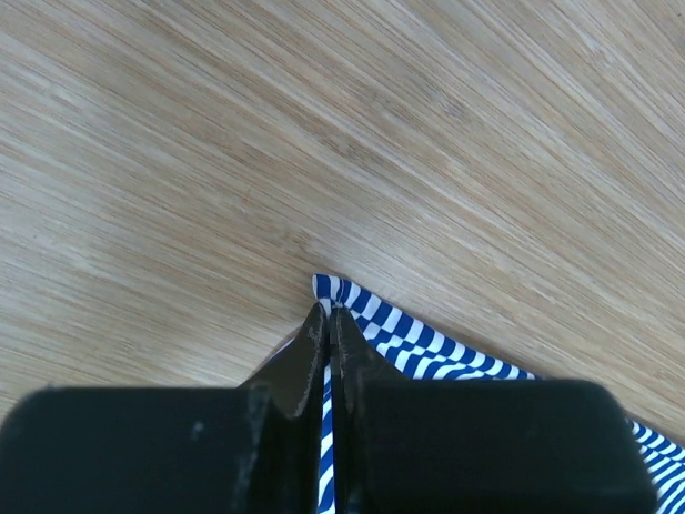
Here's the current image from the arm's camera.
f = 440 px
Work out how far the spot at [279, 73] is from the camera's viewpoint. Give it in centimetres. Estimated at 12.5 cm.
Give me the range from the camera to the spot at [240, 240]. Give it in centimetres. 13.8 cm from the camera.
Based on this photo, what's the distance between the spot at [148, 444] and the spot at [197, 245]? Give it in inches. Looks like 4.4 in.
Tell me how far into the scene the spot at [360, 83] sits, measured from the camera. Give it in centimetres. Maybe 13.1 cm.
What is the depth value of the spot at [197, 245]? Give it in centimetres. Somewhere near 13.6 cm.
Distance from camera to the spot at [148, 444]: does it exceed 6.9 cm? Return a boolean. false
